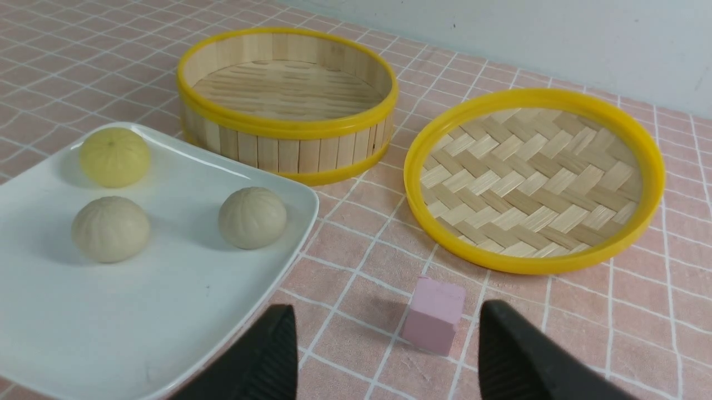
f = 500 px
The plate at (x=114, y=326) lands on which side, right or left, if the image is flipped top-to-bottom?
left
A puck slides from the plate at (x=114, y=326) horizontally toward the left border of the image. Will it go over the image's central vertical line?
no
